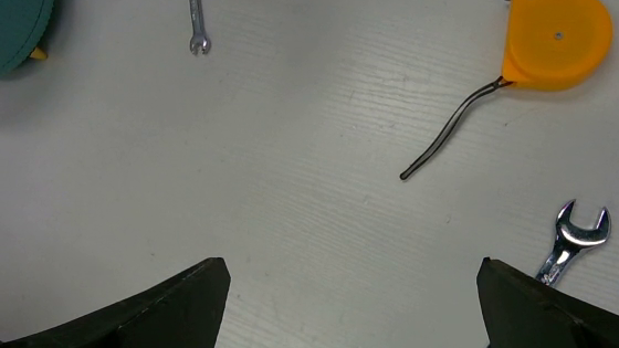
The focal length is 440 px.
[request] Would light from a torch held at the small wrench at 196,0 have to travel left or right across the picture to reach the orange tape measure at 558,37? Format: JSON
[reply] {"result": "right"}
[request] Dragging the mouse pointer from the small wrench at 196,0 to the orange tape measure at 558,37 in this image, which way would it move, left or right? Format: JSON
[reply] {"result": "right"}
